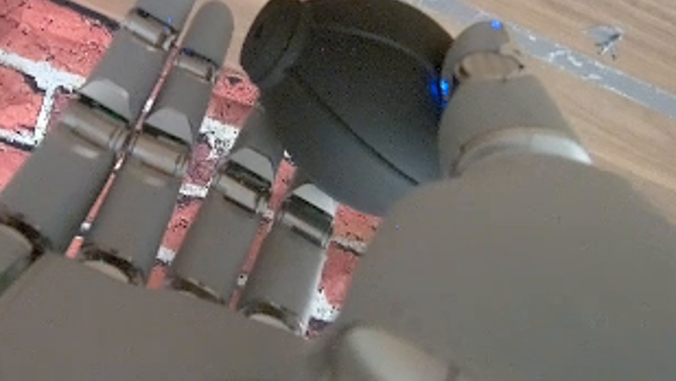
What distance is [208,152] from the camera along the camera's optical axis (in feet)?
1.694

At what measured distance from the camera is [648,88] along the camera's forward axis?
0.302 m

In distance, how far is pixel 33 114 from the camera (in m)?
0.431

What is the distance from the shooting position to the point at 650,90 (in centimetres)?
30.4

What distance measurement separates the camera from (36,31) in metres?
0.427

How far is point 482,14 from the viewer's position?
271mm

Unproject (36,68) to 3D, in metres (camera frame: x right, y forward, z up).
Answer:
(-0.301, 0.429, 0.113)

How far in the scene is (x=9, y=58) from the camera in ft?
1.380

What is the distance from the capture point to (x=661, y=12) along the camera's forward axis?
23.6cm

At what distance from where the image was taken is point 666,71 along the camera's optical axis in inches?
11.02
